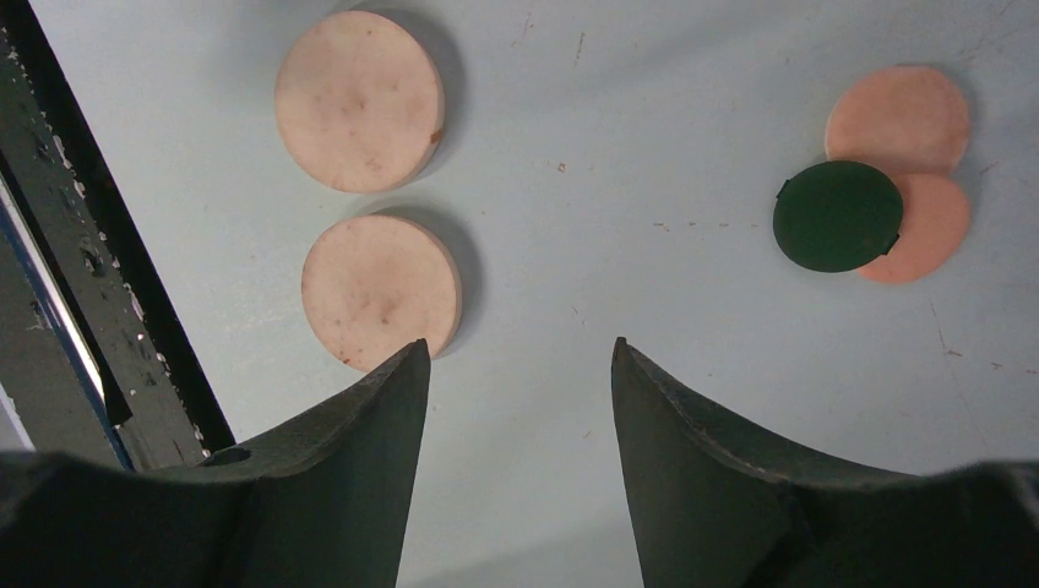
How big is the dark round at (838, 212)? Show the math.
True span ~ 5.0 cm
Endpoints: (838, 162), (838, 271)
Apparent span = 271 - 162 = 109 px
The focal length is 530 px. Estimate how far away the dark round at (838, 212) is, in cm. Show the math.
Distance = focal length * true span / apparent span = 530 * 5.0 / 109 = 24.3 cm
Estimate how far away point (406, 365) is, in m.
0.121
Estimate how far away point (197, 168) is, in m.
0.300
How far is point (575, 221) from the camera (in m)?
0.273
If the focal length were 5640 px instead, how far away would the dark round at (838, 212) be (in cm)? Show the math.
Distance = focal length * true span / apparent span = 5640 * 5.0 / 109 = 258.7 cm
